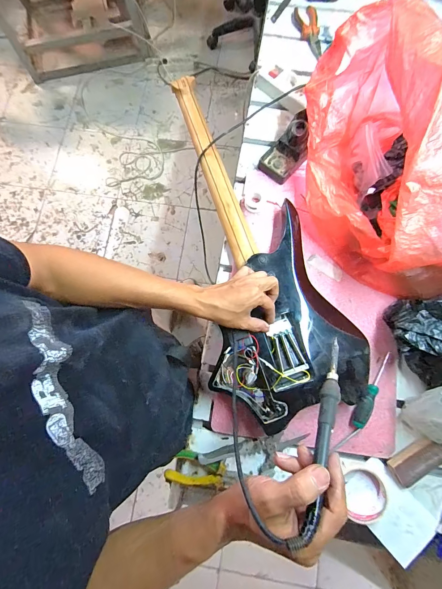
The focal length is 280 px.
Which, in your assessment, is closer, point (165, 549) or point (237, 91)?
point (165, 549)

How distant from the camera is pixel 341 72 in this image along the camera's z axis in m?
0.527

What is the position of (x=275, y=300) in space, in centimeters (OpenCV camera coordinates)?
(9.6, 1.1, 49.2)

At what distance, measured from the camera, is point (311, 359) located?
493 millimetres

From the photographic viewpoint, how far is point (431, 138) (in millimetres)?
376

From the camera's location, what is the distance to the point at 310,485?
0.255m

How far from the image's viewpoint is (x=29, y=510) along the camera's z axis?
0.175 metres

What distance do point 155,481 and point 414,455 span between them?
494mm

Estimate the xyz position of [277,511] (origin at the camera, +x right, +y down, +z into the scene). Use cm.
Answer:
(5.1, 19.9, 25.7)

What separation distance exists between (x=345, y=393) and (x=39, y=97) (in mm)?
2100

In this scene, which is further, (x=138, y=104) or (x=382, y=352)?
(x=138, y=104)

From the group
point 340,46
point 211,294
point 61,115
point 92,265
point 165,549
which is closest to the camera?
point 165,549

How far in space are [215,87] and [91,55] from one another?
0.766m

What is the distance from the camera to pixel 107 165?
1.518m

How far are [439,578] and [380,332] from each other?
3.286ft

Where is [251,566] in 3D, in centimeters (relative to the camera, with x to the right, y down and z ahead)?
(12.3, 110.9, 114.1)

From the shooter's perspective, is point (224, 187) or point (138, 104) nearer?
point (224, 187)

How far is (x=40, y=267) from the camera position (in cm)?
35.2

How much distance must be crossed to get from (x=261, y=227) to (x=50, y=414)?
1.614 ft

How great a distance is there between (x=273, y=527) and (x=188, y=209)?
4.608 ft

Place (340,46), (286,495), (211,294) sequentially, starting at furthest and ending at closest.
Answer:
(340,46) → (211,294) → (286,495)

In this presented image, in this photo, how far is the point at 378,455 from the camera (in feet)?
1.635

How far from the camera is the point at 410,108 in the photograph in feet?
1.363
